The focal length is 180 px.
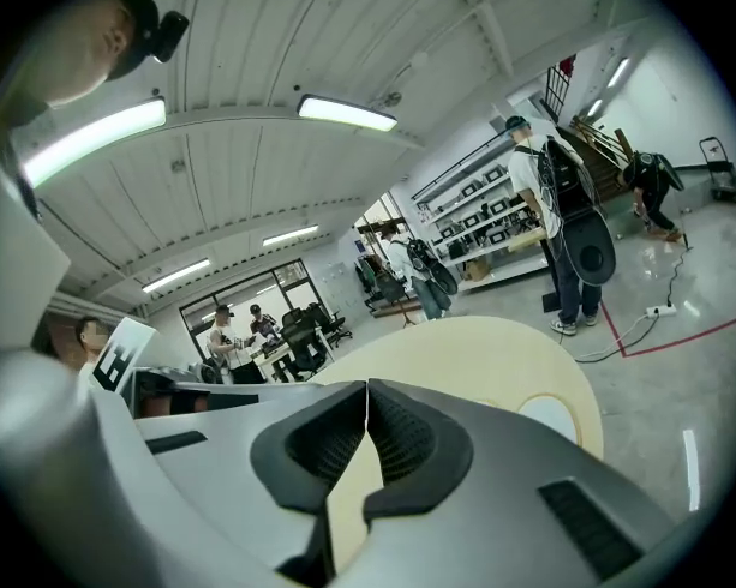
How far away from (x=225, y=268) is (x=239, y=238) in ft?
4.357

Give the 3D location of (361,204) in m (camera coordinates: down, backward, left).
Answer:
(-2.259, -4.307, 0.151)

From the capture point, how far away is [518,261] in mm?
2539

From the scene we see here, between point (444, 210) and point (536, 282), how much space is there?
179.8cm

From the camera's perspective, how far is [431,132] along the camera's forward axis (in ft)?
8.361

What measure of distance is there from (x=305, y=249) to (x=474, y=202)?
4.432 m

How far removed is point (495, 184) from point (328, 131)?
2301 mm

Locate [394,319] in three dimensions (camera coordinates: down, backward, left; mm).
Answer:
(581, -4034, -592)

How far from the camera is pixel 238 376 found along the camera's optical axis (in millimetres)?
2127

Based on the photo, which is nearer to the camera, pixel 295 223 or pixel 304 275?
pixel 295 223

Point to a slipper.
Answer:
(548, 413)

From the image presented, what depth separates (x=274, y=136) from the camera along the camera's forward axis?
1483mm

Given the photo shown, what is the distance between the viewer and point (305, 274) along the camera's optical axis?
194.72 inches

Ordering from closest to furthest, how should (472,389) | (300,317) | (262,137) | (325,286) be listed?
(472,389) → (262,137) → (300,317) → (325,286)

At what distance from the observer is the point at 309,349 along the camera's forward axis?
2348mm

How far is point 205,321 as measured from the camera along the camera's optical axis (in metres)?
3.584

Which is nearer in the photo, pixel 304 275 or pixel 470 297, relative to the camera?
pixel 470 297

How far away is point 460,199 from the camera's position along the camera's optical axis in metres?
2.520
